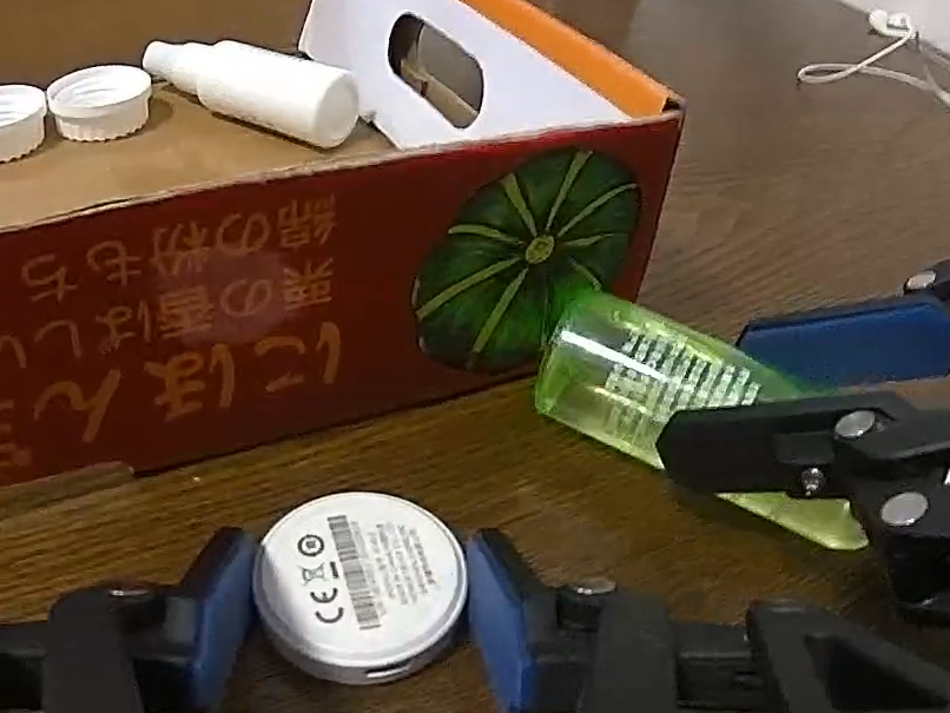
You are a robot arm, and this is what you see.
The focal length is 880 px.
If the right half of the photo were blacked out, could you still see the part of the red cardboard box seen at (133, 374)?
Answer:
Yes.
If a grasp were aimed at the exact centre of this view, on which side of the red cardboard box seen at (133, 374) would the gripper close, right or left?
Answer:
Right.
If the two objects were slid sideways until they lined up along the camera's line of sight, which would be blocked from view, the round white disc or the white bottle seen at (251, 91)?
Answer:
The white bottle.
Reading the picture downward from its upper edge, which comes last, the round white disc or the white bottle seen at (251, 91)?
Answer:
The round white disc.
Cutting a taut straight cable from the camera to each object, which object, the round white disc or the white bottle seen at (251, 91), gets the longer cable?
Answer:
The white bottle.
